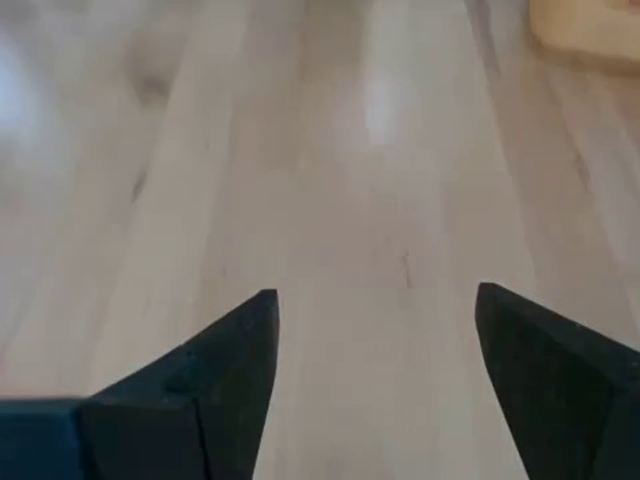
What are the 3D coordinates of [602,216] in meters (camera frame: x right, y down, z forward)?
(0.174, -0.014, 0.262)

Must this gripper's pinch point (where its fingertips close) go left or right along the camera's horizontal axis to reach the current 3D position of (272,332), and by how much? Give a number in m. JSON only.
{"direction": "left", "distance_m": 0.024}

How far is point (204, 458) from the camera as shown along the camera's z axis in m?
0.06

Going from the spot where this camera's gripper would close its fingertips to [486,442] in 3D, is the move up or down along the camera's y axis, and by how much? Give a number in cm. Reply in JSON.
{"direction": "down", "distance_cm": 7.4}

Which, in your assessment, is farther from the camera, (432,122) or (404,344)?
(432,122)

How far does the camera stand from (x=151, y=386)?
61 mm

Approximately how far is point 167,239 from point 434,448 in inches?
6.93

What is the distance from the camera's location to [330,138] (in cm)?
29.1

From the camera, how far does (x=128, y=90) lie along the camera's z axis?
310 millimetres

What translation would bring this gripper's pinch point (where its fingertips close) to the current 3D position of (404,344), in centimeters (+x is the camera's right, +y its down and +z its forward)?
(3.0, 3.4, 11.1)

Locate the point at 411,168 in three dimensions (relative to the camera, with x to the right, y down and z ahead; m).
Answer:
(0.059, -0.046, 0.279)

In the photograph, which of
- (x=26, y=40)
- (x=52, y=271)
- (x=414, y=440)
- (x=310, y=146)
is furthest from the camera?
(x=26, y=40)

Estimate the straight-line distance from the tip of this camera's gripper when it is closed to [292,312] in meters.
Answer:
0.12

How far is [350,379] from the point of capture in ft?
0.69

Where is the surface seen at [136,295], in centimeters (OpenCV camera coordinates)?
(-9.6, 2.9, 23.0)

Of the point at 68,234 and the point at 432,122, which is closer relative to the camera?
the point at 68,234

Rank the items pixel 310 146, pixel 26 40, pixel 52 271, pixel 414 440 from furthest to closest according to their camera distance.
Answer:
pixel 26 40 > pixel 310 146 > pixel 52 271 > pixel 414 440

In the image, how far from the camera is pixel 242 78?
0.32 m

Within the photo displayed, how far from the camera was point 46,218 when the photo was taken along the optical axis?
0.25m

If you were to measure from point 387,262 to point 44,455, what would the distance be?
0.704 ft

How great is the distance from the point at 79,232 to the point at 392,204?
0.18 meters

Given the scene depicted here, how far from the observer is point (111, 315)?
22.4 centimetres

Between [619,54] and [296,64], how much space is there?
0.25m

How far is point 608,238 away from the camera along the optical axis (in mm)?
255

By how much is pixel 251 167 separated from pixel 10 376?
0.17 meters

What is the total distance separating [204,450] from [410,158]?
0.25 m

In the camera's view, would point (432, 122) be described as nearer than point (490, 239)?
No
